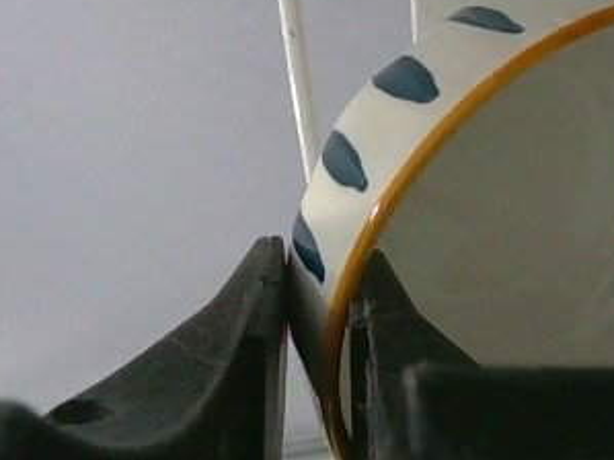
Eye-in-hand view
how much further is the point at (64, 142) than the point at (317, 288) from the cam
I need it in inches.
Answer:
21.8 inches
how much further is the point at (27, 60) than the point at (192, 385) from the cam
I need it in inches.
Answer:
21.6 inches
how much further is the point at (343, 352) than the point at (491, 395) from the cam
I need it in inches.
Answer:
3.4 inches
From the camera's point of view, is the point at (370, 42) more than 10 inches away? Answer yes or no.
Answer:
Yes
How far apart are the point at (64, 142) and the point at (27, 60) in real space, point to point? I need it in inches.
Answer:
3.0 inches
